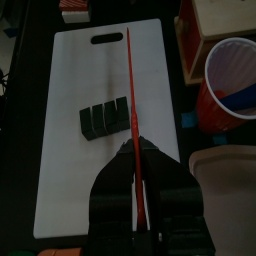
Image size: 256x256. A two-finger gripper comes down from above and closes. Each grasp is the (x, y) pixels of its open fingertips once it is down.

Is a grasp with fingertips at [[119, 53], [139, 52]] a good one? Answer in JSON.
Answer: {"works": true}

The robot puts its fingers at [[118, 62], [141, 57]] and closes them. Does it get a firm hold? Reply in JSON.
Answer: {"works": true}

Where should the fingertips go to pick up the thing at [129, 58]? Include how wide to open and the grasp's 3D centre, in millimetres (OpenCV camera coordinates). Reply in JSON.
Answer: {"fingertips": [[121, 63], [138, 60]], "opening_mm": 26, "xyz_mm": [2, -80, 251]}

